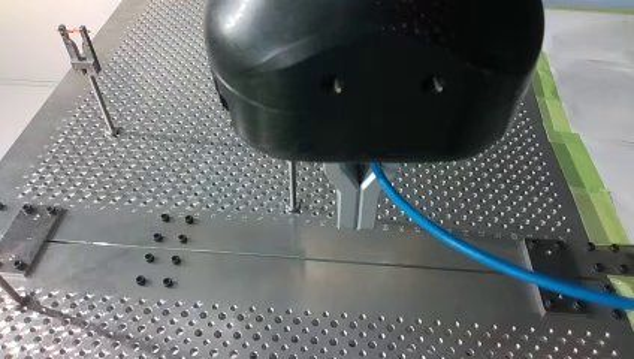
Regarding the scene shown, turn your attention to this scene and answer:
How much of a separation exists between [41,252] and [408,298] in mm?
429

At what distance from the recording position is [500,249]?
0.556 m

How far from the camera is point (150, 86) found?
0.758 metres

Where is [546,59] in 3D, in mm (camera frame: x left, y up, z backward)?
(-421, 243, -851)

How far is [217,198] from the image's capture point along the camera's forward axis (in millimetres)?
599

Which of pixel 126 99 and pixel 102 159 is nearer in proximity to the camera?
pixel 102 159

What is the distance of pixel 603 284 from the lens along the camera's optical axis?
52.8 cm

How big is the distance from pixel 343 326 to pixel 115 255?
278mm

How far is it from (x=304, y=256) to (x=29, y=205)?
0.353 meters

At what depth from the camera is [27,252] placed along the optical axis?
530mm

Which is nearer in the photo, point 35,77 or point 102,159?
point 102,159

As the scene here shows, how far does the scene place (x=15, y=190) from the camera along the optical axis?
59.6cm

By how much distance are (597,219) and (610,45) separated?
1.602ft

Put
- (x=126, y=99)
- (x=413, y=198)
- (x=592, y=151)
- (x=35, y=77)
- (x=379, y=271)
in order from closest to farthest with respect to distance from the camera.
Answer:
1. (x=379, y=271)
2. (x=413, y=198)
3. (x=592, y=151)
4. (x=126, y=99)
5. (x=35, y=77)

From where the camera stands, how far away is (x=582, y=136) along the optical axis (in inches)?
27.92

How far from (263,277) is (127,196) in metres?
0.221

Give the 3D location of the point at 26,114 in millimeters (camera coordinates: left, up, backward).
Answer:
(1134, 289, -1755)

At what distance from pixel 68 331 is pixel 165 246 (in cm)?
13.1

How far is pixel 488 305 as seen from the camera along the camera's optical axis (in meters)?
0.505

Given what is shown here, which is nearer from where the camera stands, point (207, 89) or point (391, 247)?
point (391, 247)

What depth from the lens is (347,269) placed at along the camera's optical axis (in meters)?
0.531

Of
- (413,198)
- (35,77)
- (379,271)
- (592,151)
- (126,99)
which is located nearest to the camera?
(379,271)

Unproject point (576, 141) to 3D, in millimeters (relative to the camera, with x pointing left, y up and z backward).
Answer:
(-391, 74, -699)
